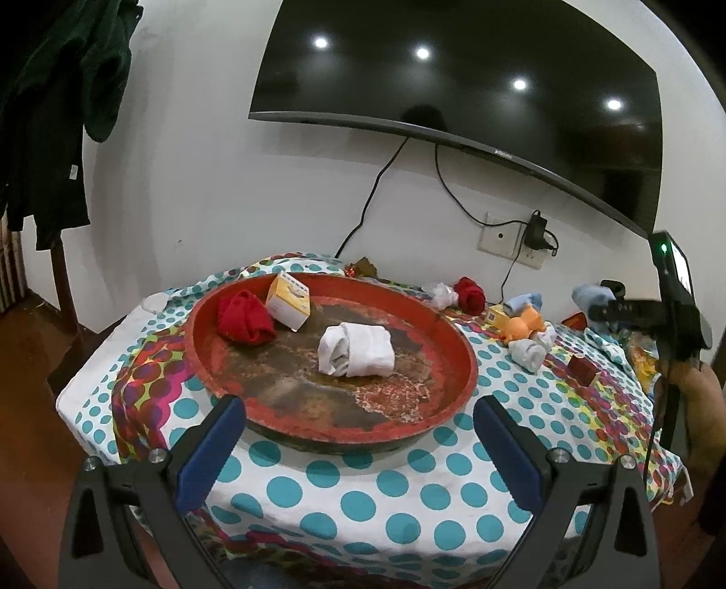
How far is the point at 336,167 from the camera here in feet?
1.74

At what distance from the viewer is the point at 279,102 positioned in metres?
0.39

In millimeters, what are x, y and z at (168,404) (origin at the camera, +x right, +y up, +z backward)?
(-166, -81, -194)

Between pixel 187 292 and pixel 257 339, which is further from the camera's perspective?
pixel 187 292

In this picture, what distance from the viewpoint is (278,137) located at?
510 millimetres

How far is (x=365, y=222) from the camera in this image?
0.57 meters

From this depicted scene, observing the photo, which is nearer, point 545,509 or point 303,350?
point 545,509

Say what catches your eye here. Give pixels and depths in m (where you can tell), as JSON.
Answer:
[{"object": "TV", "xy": [454, 86], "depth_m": 0.343}, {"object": "red sock roll", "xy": [244, 317], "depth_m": 0.272}, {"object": "dark red box", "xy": [581, 370], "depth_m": 0.356}, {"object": "white sock roll", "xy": [356, 349], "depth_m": 0.275}, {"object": "round red tray", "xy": [454, 398]}, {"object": "yellow box", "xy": [288, 301], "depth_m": 0.329}]

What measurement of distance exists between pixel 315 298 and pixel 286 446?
285mm

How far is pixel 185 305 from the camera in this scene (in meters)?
0.61

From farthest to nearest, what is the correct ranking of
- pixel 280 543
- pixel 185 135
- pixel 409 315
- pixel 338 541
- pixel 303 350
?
pixel 185 135 > pixel 409 315 > pixel 303 350 > pixel 280 543 > pixel 338 541

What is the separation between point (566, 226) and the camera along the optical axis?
1.634 feet

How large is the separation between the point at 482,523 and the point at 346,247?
555 mm

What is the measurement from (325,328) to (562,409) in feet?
1.14

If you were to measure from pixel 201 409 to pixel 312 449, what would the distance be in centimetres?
10.3

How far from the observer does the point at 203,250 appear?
64.6cm

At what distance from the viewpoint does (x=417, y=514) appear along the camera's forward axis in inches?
6.15

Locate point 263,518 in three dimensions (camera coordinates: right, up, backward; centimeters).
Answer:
(-6.4, -13.9, -14.4)
